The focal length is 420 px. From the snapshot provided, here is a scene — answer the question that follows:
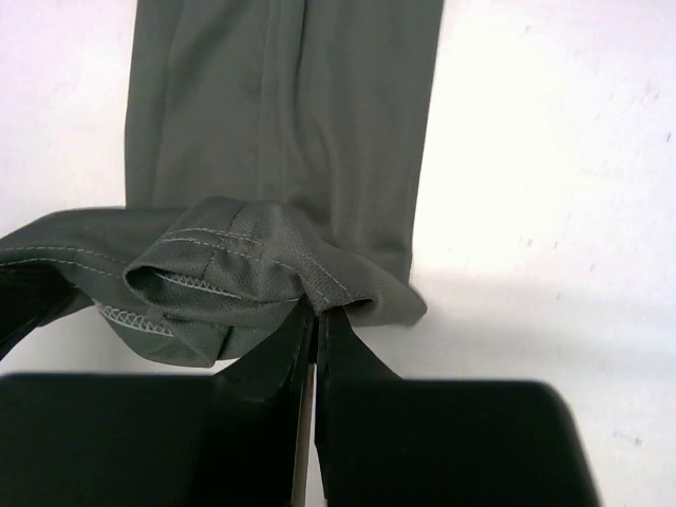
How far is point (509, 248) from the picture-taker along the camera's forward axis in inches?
9.32

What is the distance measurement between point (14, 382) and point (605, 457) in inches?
11.41

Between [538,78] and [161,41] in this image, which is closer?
[538,78]

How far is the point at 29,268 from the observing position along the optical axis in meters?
0.159

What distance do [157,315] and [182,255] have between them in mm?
27

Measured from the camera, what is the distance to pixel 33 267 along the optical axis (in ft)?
0.526

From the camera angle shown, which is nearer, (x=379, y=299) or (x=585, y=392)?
(x=379, y=299)

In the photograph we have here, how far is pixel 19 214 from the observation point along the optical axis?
0.280 m

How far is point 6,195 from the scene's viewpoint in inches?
11.05

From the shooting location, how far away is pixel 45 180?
0.276 m

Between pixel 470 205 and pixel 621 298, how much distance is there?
0.099 m

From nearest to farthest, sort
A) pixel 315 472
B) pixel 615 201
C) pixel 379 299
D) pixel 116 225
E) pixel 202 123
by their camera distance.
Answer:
pixel 315 472 → pixel 379 299 → pixel 116 225 → pixel 615 201 → pixel 202 123

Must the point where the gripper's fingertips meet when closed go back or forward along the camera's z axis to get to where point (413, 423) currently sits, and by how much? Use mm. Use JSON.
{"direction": "back", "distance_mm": 118}

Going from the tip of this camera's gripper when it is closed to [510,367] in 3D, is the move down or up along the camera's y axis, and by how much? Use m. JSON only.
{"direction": "down", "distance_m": 0.046}

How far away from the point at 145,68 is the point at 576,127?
0.262m

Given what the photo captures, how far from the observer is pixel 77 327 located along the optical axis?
0.278 metres

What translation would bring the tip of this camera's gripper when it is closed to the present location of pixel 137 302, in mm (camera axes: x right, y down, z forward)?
(-72, 0, 10)

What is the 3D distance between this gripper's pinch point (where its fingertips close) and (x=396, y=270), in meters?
0.102

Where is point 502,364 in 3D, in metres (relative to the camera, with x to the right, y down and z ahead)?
(0.096, 0.061, 0.241)

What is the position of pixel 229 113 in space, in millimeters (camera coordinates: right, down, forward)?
(-67, -90, 254)

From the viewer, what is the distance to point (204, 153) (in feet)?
0.845

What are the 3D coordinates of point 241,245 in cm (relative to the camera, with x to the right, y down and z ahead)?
(-3.5, -0.5, 14.7)

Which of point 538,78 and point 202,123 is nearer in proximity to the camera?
point 538,78

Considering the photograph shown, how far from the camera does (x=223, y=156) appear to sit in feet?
0.840

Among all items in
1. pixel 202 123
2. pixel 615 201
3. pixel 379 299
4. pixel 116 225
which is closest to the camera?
pixel 379 299

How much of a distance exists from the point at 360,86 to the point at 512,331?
0.552ft

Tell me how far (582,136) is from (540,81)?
0.039 meters
